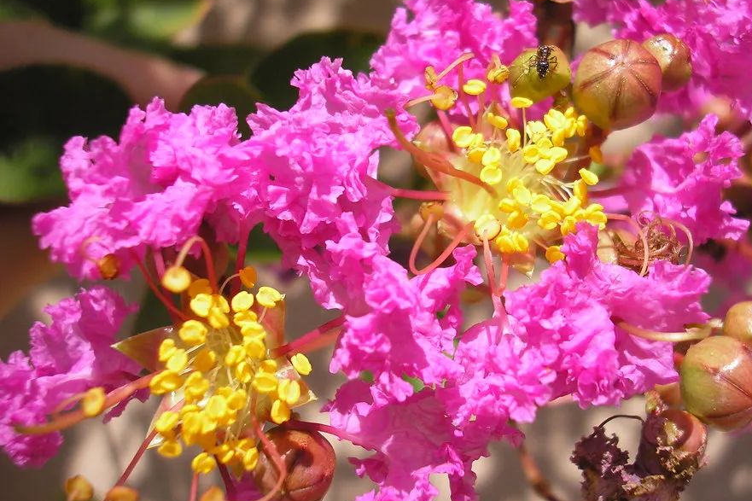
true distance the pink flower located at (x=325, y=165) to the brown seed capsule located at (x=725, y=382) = 3.7cm
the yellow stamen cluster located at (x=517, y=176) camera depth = 10.2cm
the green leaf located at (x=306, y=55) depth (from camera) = 12.4cm
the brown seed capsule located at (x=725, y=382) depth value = 9.2cm
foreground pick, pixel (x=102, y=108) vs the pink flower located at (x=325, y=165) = the pink flower located at (x=325, y=165)
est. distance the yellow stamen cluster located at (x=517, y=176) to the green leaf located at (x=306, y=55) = 3.4cm
